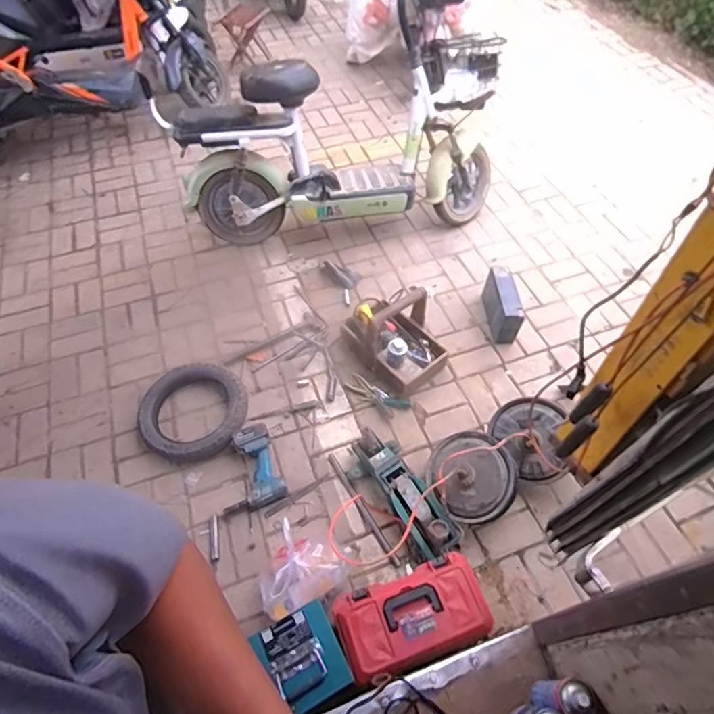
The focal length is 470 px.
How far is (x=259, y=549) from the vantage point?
134.5cm

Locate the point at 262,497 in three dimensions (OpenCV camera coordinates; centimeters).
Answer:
(-27.7, 41.2, 138.2)

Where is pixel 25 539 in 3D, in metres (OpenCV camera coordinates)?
(-0.141, 0.077, 0.200)

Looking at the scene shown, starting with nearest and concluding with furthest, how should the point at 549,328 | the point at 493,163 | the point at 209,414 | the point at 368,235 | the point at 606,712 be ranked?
the point at 606,712 < the point at 209,414 < the point at 549,328 < the point at 368,235 < the point at 493,163

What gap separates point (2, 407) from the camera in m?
1.571

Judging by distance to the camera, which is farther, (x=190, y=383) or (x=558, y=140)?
(x=558, y=140)

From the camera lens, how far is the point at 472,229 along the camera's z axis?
2.085m

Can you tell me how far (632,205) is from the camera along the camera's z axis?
2189 millimetres

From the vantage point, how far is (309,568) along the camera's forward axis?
3.849 feet

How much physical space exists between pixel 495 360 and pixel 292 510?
88.8cm

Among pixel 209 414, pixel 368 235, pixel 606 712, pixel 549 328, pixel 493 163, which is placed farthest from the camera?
pixel 493 163

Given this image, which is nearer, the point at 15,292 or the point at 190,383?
the point at 190,383

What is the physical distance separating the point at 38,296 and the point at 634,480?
208.0 cm

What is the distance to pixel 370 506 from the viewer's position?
4.625 ft

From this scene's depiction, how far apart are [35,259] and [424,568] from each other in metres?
1.942

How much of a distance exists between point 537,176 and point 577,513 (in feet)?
6.089

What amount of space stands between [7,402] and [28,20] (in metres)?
1.640

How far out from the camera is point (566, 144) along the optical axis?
2.441 metres

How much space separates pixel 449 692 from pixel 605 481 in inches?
20.15

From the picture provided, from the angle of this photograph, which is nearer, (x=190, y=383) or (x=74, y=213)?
(x=190, y=383)

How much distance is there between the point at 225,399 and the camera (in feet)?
5.228

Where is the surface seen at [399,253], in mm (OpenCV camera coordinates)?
(184, -452, 2050)

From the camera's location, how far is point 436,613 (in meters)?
1.118
